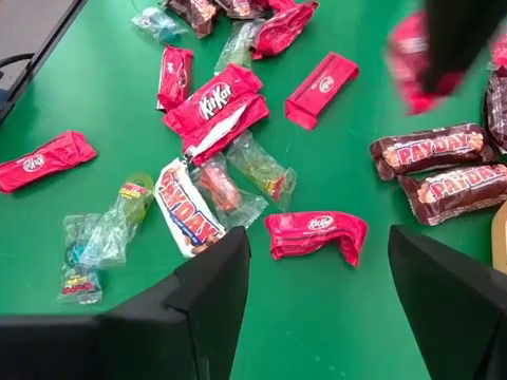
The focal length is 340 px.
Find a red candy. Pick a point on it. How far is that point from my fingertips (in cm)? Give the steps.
Where the fingertips would meet: pixel (317, 247), depth ≈ 10.9 cm
Red candy: pixel (316, 232), depth ≈ 25.5 cm
Ahead = object depth - fingertip depth = 25.5 - 10.9 = 14.6 cm
Right of the fingertips ≈ 1.4 cm
Down from the fingertips ≈ 1.4 cm
Distance = √(ahead² + right² + down²) = √(14.6² + 1.4² + 1.4²) = 14.7 cm
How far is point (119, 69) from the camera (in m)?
0.370
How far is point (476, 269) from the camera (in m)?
0.073
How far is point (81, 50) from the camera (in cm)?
38.8
